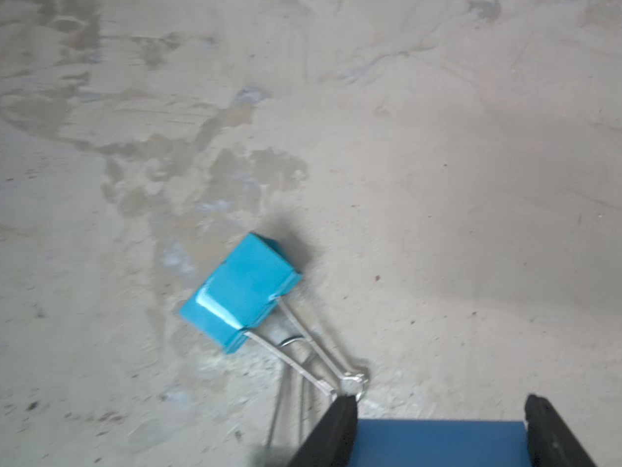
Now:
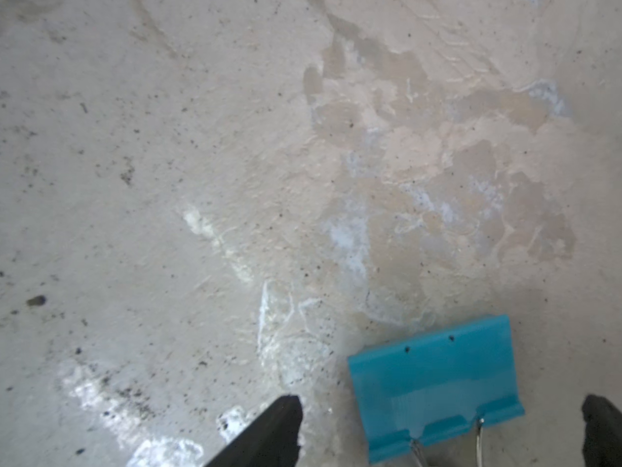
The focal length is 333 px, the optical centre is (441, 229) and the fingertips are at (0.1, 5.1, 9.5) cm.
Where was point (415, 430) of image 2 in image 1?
[243, 323]
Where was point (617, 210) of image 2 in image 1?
[323, 128]
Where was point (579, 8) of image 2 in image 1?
[239, 29]
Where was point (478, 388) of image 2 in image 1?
[262, 281]
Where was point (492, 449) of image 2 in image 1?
[316, 308]
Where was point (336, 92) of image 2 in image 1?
[125, 187]
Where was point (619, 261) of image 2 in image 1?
[339, 156]
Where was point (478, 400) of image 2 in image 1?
[270, 287]
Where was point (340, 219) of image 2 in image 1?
[165, 252]
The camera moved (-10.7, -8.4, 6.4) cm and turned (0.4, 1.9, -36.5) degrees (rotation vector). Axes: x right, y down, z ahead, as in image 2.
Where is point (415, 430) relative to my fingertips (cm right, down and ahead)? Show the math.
Match in image 1: (243, 323)
Lens distortion: small
Without the rotation = (243, 323) rotated by (-0.4, -1.9, 36.5) degrees = (210, 185)
Parallax in y = 185 - 430 = -245 px
Pixels from centre = 185 - 229 = -44 px
Depth = (focal length * move down - pixels from centre * move ahead) / parallax = (333 * (-8.4) - (-44) * 6.4) / (-245) = (-2797.2 - (-281.6)) / (-245) = -2515.6 / (-245) = 10.3 cm
Right of the camera: about -0.8 cm
Down from the camera: about 5.8 cm
Offset = (right, down, depth) - fingertips = (-0.8, 5.8, 10.3) - (0.1, 5.1, 9.5) = (-0.9, 0.7, 0.8) cm
Would closing now pinch that exact spot? maybe
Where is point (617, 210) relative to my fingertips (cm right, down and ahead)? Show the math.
Match in image 1: (323, 128)
Lens distortion: small
Without the rotation = (323, 128) rotated by (-0.4, -1.9, 36.5) degrees = (395, 76)
Parallax in x = 395 - 617 = -222 px
Pixels from centre = 395 - 441 = -46 px
Depth = (focal length * move right - pixels from centre * move ahead) / parallax = (333 * (-10.7) - (-46) * 6.4) / (-222) = (-3563.1 - (-294.4)) / (-222) = -3268.7 / (-222) = 14.7 cm
Right of the camera = (x - centre x) * depth / focal length = (617 - 441) * 14.7 / 333 = 7.8 cm
Down from the camera = (y - centre y) * depth / focal length = (210 - 229) * 14.7 / 333 = -0.8 cm
Offset = (right, down, depth) - fingertips = (7.8, -0.8, 14.7) - (0.1, 5.1, 9.5) = (7.7, -5.9, 5.2) cm
Would closing now pinch that exact spot? no
